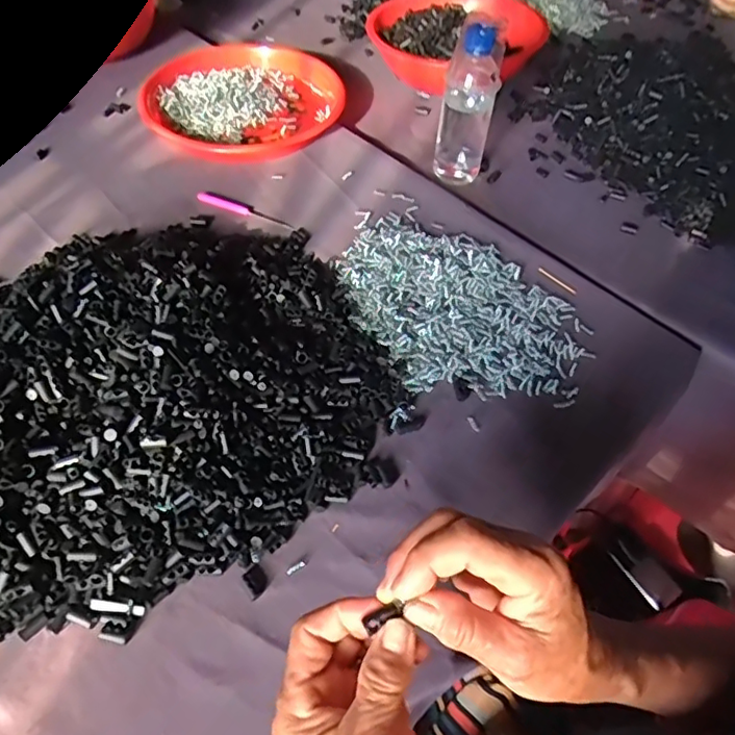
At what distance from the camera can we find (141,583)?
1.277 feet

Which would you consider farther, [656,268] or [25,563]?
[656,268]

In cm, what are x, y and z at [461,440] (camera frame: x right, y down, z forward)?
(7.8, 6.1, 48.3)

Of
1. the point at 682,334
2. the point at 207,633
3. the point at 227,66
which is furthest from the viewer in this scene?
the point at 227,66

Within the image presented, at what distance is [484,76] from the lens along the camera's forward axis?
633mm

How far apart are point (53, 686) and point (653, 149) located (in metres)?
0.82

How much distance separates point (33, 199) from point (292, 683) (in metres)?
0.60

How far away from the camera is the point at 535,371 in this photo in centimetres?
53.0

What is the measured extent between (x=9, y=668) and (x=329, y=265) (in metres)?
0.42

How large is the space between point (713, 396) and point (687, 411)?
39mm

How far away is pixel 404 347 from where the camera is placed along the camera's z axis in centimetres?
52.5

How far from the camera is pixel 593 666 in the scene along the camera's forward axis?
0.901ft

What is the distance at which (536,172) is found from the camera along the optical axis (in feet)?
2.44

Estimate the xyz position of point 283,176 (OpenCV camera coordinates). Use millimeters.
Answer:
(-98, -222, 677)

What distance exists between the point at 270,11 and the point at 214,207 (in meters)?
0.55

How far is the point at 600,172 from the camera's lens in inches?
29.20

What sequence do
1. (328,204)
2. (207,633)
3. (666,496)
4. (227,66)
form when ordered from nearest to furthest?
(207,633), (328,204), (666,496), (227,66)

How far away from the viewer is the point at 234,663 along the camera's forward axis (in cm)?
37.5

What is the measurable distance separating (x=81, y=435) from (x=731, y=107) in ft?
2.83

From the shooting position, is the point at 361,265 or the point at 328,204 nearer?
the point at 361,265

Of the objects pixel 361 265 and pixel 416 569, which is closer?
pixel 416 569

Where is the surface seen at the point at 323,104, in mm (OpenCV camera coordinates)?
(-59, -349, 772)

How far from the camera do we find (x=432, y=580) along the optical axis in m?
0.27
